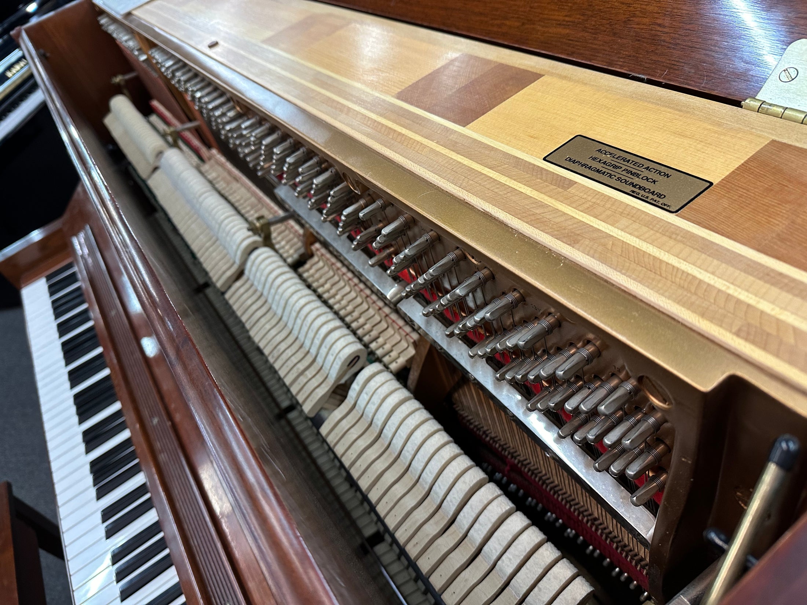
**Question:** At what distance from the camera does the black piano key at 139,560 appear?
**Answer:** Around 42.8in.

